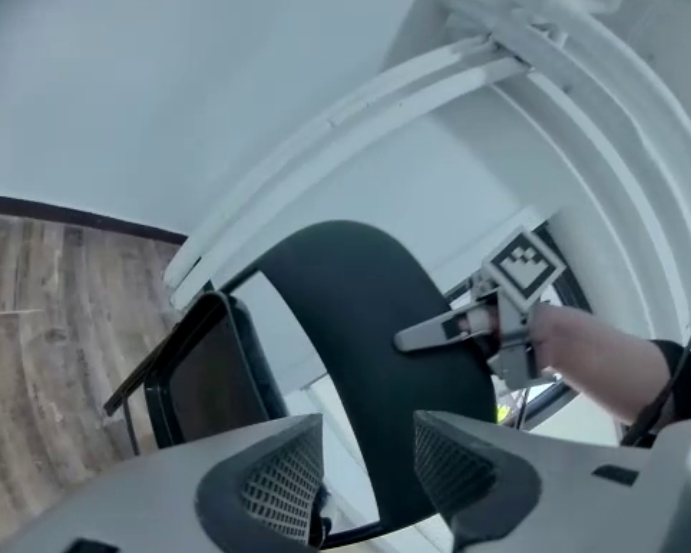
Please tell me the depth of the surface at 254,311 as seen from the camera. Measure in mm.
About 1126 mm
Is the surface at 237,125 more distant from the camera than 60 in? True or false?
False
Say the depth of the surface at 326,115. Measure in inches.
About 31.8 in
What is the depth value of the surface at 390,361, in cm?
About 23.4 cm
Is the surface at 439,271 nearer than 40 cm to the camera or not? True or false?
False
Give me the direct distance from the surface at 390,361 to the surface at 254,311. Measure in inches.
About 41.3 in
